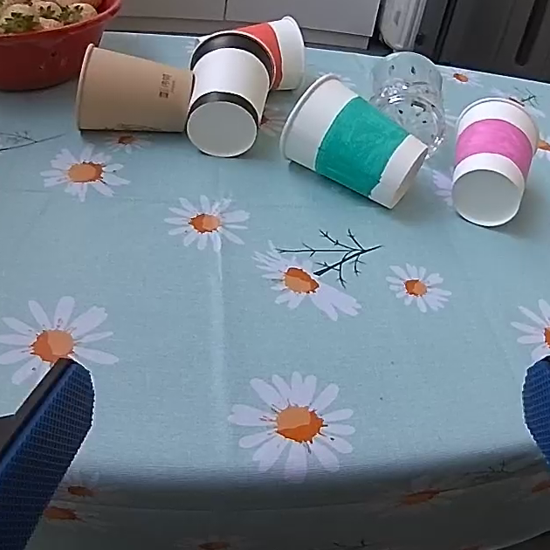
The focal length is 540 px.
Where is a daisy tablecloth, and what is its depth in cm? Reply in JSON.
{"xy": [170, 294], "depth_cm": 30.3}
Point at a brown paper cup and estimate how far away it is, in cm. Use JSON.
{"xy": [127, 91], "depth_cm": 38.8}
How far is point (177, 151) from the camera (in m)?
0.415
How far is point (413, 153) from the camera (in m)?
0.373
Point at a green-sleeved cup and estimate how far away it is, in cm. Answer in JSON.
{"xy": [355, 141], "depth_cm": 37.6}
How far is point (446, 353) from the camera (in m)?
0.304
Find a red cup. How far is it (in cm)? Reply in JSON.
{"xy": [272, 50], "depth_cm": 47.2}
